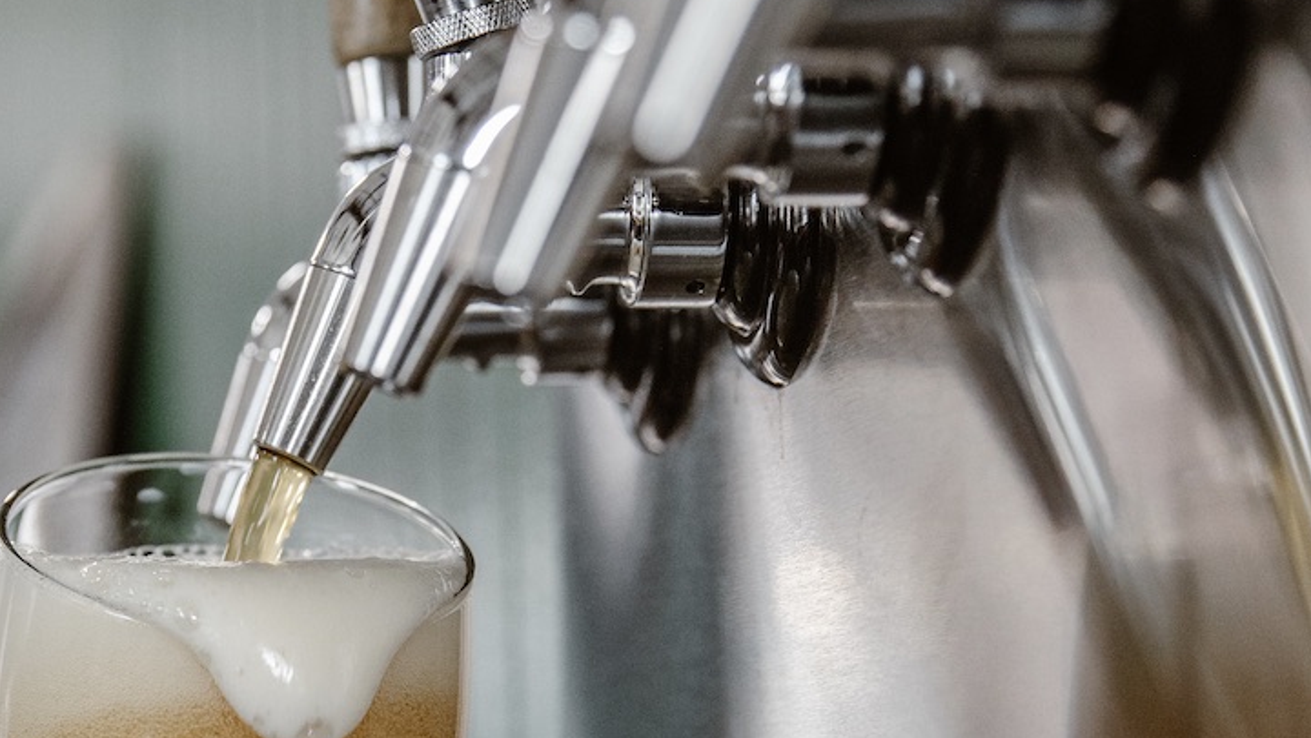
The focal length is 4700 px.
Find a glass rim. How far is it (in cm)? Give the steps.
Location: (217, 467)
Edge pixels: (13, 487), (463, 533)
Size in the image = sqrt((463 - 13)^2 + (533 - 487)^2) = 452 px
Real size ≈ 7.0 cm
Depth = focal length * real size / size in the image = 4700 * 7.0 / 452 = 72.8 cm
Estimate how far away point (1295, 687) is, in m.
0.594
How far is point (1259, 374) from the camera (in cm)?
59.2
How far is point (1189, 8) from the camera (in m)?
0.537
